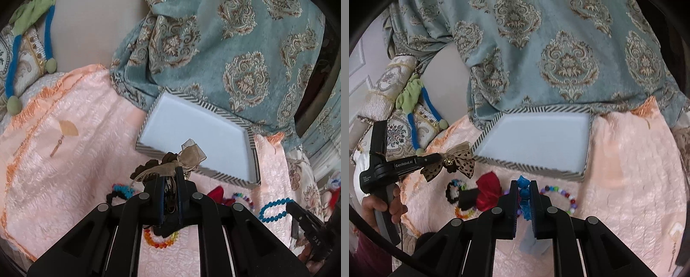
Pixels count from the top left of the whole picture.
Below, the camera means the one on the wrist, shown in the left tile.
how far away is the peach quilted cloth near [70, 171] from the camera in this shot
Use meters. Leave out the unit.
0.185
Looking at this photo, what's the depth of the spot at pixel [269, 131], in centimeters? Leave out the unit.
49.8
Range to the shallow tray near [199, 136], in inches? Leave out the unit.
13.9
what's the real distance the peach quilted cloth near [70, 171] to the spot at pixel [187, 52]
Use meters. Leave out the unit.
0.430
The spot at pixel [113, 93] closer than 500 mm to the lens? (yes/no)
Yes.
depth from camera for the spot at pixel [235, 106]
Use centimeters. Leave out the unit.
44.3
